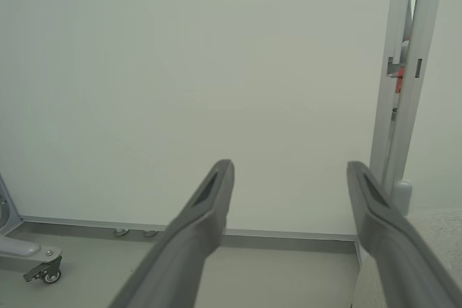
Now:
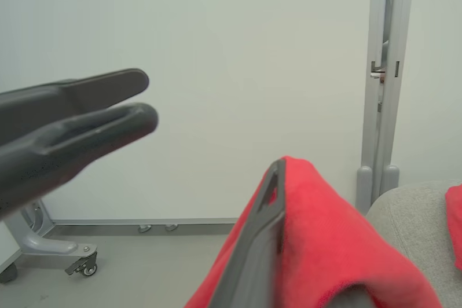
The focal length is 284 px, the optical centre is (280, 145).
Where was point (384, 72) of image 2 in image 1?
[402, 73]
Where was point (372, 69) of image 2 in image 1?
[389, 67]
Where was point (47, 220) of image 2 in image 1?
[14, 215]
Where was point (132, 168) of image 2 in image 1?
[107, 165]
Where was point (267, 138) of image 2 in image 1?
[260, 140]
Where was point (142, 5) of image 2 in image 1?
out of view
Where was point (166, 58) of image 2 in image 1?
[148, 40]
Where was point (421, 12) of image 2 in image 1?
[452, 2]
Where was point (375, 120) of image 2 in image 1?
[388, 128]
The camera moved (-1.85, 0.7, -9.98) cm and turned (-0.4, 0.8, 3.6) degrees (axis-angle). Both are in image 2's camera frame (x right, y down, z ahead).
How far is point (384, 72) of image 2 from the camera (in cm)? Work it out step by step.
Same point in image 1: (402, 73)
Lens distortion: small
Without the rotation = (402, 73) rotated by (0.4, -0.8, -3.6) degrees = (393, 64)
Parallax in x = 393 - 384 = 9 px, too small to triangulate
Depth ~ 64.7 cm
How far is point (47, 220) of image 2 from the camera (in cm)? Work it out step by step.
Same point in image 1: (14, 215)
Lens distortion: too large to triangulate
Depth ~ 84.9 cm
